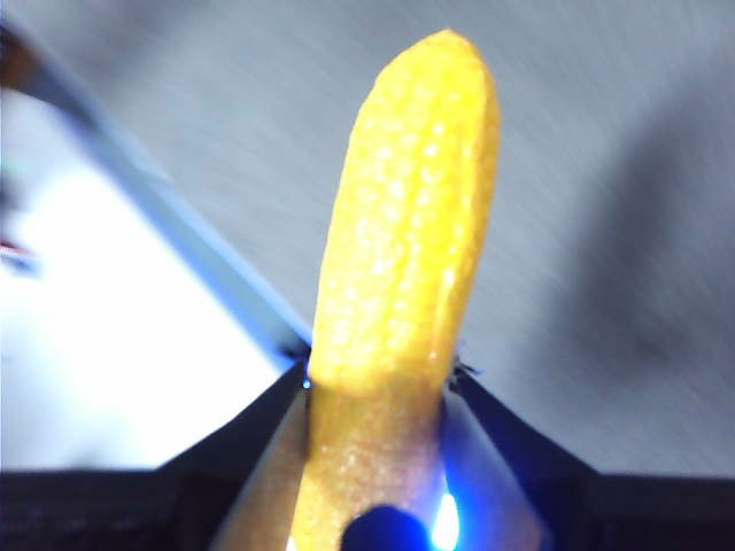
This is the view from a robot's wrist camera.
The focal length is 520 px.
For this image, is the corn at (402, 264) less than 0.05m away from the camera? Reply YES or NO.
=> NO
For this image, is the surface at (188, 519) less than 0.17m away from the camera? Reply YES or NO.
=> YES
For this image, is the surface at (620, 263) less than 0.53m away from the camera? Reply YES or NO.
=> YES
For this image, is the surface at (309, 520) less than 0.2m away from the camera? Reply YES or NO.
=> YES
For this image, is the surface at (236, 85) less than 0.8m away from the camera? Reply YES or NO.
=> YES
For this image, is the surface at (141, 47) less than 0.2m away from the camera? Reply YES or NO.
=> NO
